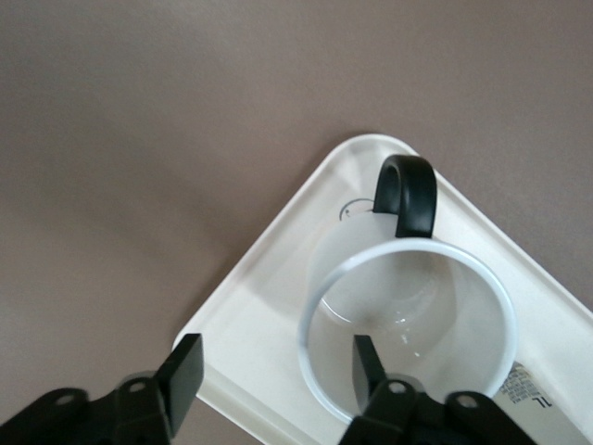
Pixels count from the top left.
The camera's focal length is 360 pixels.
- Left or right of the claw is the black handle near (406, 183)?
- Pretty sure it's right.
- What lateral correction lines the TCP up with the tray near (247, 320)? A rough figure will do.
- Around 1 inch left.
